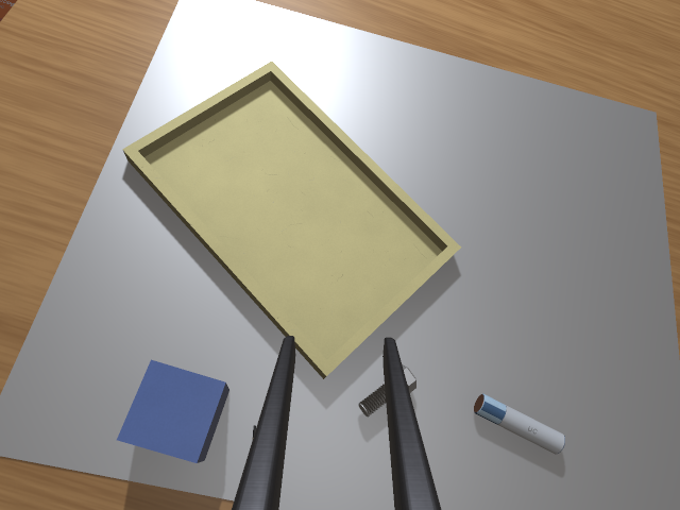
Tell me which way, left or right, the TCP should go for the tray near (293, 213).
Looks like left.
If I'm looking through this camera, how far away is the block?
Its depth is about 18.7 cm.
How long is a straight line from the fingertips to pixel (459, 29)?
Around 29.7 cm, I'd say.
Does the end effector need a leftward or rightward shift to align with the battery?
Easy: right.
Need the left-right offset of the bolt wrt the fingertips.
Should be 1.8 cm right.
How much farther forward along the gripper's pointing direction is the battery than the fingertips?
Close to 5.8 cm.
I need to center on the block. Shift left or right?
I'm going with left.
How far away is pixel (162, 89) from the hand's fingertips?
The gap is 22.4 cm.
